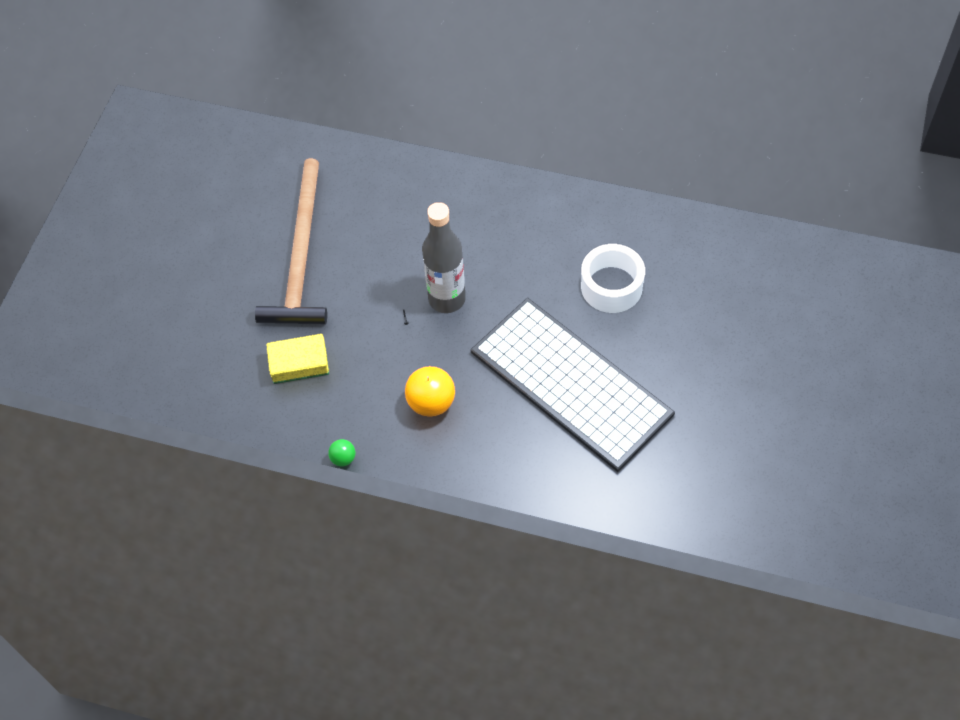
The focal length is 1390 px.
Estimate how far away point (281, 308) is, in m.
2.172
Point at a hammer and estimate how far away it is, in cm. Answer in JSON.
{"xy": [298, 262], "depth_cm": 221.5}
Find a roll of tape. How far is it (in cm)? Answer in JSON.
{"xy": [616, 260], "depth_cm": 220.3}
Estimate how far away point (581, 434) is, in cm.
205.7
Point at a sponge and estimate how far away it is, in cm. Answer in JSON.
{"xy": [297, 359], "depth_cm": 211.7}
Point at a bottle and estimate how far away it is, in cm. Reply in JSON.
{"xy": [443, 262], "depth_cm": 206.6}
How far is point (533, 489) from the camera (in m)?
2.030
